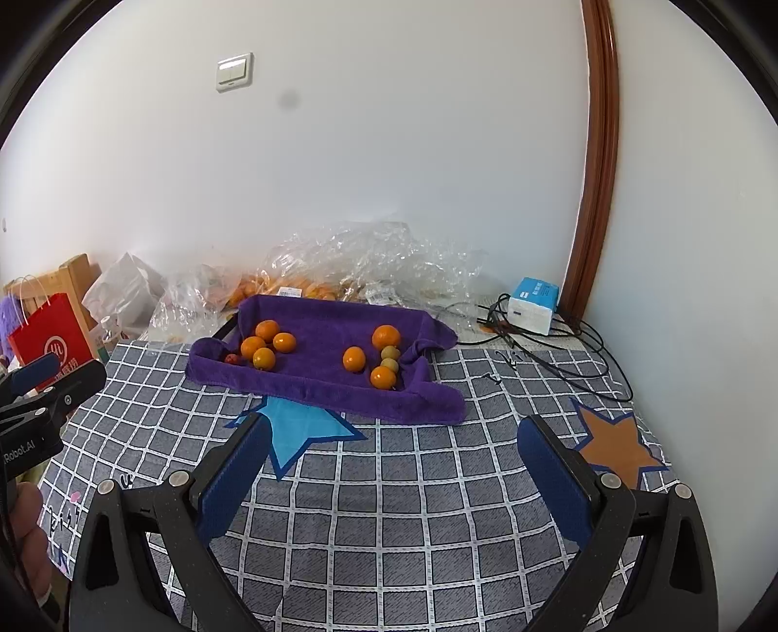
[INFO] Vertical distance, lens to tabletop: 0.276 meters
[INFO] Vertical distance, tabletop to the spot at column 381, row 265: 0.073 meters
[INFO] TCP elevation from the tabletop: 0.176 meters
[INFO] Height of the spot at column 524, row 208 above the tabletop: 0.204 meters
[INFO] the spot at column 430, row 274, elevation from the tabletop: 0.062 meters
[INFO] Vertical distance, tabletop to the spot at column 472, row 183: 0.240 meters
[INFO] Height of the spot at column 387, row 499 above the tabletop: 0.000 meters
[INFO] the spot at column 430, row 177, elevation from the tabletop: 0.244 meters
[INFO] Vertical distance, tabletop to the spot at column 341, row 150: 0.298 meters
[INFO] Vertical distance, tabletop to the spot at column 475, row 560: 0.000 meters
